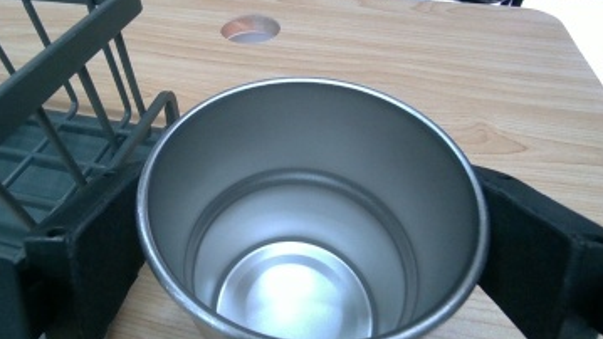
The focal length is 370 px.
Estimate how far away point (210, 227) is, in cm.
11.1
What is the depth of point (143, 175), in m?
0.079
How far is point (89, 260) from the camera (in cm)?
6.4
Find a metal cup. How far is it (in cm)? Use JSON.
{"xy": [313, 213], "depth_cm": 12.3}
